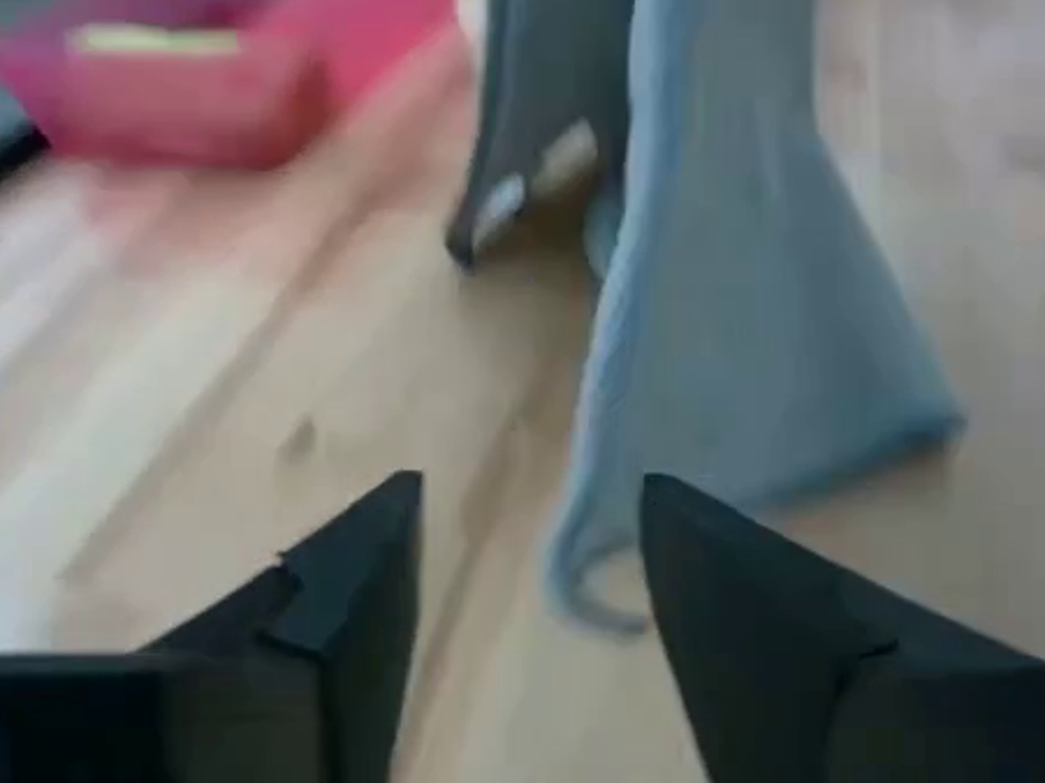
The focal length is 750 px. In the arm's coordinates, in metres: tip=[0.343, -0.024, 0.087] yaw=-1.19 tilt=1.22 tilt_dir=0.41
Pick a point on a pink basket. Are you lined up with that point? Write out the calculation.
Pink basket: pixel (332, 10)
Where the gripper would land if lowered vertically: (546, 768)
Error right in the picture ≈ -0.081 m
Error up in the picture ≈ 0.352 m
Picture right, in the arm's axes = (cos(yaw), sin(yaw)) = (cos(-1.19), sin(-1.19)) = (0.372, -0.928)
Picture up, in the arm's axes = (-sin(yaw), cos(yaw)) = (0.928, 0.372)
Move = error right × picture right + error up × picture up = -0.081 × (0.372, -0.928) + 0.352 × (0.928, 0.372) = (0.297, 0.206) m
New position = tip + move = (0.343, -0.024) + (0.297, 0.206) = (0.640, 0.182) m
Length of the move = √(0.297² + 0.206²) = 0.361 m
Lined up (within 0.02 m)? 0.361 ≥ 0.02, so no
